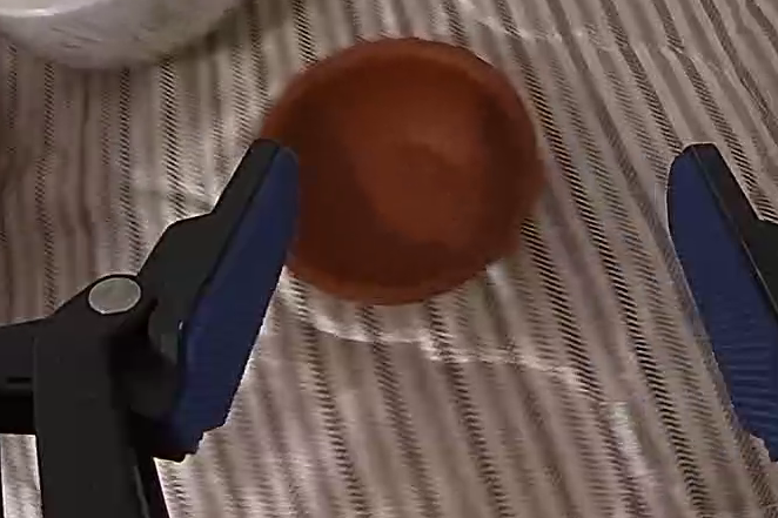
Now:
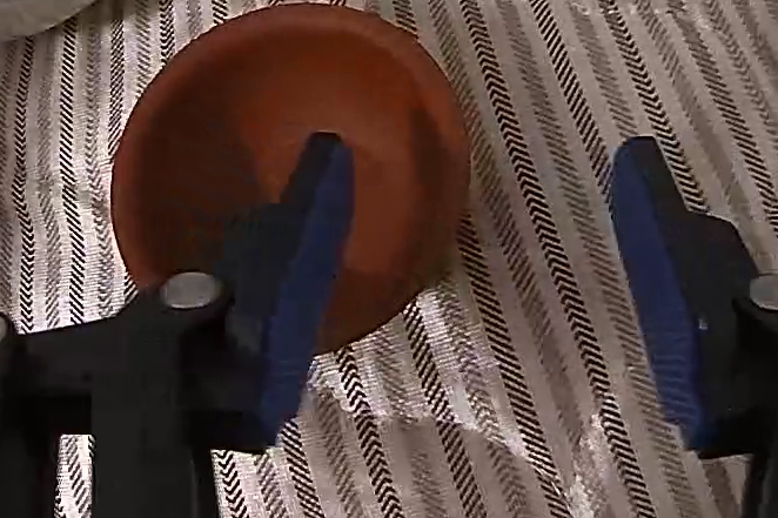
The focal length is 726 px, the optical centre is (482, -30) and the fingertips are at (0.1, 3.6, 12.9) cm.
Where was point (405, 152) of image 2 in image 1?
[480, 158]
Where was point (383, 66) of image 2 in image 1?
[468, 91]
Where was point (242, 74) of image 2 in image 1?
[345, 99]
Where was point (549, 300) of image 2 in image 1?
[591, 262]
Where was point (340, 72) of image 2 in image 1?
[430, 96]
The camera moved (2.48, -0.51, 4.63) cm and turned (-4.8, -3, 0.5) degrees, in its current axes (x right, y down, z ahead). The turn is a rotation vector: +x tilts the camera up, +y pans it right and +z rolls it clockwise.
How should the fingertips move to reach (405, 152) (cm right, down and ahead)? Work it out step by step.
In image 1: (480, 158)
Lens distortion: small
With the camera's turn undone = (480, 158) rotated by (4.8, 3, -0.5) degrees = (519, 94)
Shift in x = 519 - 405 = 114 px
Pixels from centre = 519 - 482 = 37 px
Depth = (focal length × move right - pixels from centre × move ahead) / shift = (726 × 2.48 - 37 × 4.63) / 114 = (1800.48 - 171.31) / 114 = 1629.17 / 114 = 14.3 cm
Right of the camera = (x - centre x) × depth / focal length = (405 - 482) × 14.3 / 726 = -1.5 cm
Down from the camera = (y - centre y) × depth / focal length = (152 - (-30)) × 14.3 / 726 = 3.6 cm
Offset = (right, down, depth) - fingertips = (-1.5, 3.6, 14.3) - (0.1, 3.6, 12.9) = (-1.6, 0.0, 1.4) cm
Between the fingers? maybe
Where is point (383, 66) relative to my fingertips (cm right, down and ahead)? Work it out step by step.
In image 1: (468, 91)
Lens distortion: small
With the camera's turn undone = (468, 91) rotated by (4.8, 3, -0.5) degrees = (507, 29)
Shift in x = 507 - 383 = 124 px
Pixels from centre = 507 - 482 = 25 px
Depth = (focal length × move right - pixels from centre × move ahead) / shift = (726 × 2.48 - 25 × 4.63) / 124 = (1800.48 - 115.75) / 124 = 1684.73 / 124 = 13.6 cm
Right of the camera = (x - centre x) × depth / focal length = (383 - 482) × 13.6 / 726 = -1.9 cm
Down from the camera = (y - centre y) × depth / focal length = (66 - (-30)) × 13.6 / 726 = 1.8 cm
Offset = (right, down, depth) - fingertips = (-1.9, 1.8, 13.6) - (0.1, 3.6, 12.9) = (-2.0, -1.8, 0.7) cm
Between the fingers? maybe
